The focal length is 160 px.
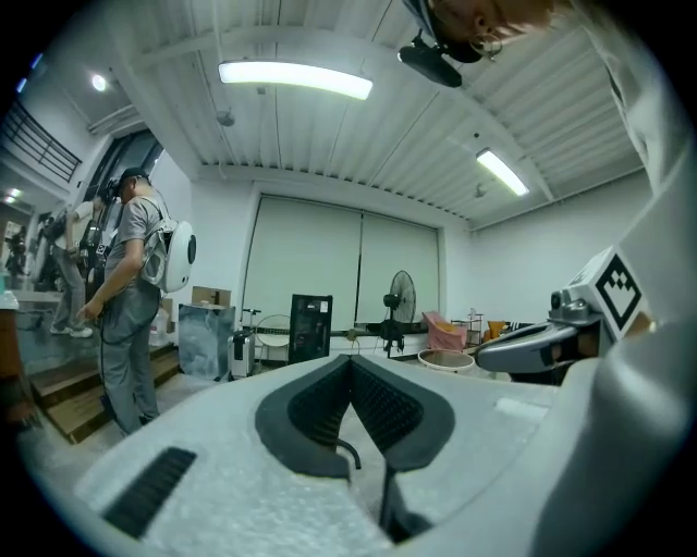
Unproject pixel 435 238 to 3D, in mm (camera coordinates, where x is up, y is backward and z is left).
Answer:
(795, -3342, -1885)

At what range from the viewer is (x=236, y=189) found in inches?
82.81

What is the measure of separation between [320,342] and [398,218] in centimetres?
267.5

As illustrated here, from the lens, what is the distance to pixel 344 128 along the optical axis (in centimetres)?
156.7

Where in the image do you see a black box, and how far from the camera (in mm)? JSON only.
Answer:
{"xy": [312, 325], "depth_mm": 1503}

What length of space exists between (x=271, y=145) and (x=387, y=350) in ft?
11.439

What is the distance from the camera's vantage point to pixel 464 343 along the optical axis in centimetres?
218.3

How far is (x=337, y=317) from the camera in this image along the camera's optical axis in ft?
8.565

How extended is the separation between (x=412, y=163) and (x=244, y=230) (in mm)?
2615

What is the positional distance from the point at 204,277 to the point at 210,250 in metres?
0.398

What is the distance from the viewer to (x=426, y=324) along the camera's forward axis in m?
3.059

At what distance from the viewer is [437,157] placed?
1.810 meters

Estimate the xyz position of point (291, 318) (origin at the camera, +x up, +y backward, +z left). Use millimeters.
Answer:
(-408, -1462, 544)

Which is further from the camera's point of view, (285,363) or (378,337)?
(378,337)

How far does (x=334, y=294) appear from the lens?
103.63 inches

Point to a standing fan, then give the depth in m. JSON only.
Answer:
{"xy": [401, 295], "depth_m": 2.145}

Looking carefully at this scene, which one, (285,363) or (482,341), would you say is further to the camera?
(482,341)

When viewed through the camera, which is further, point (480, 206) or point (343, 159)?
point (480, 206)

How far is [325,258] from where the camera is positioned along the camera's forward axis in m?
2.636

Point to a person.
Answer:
(127, 295)
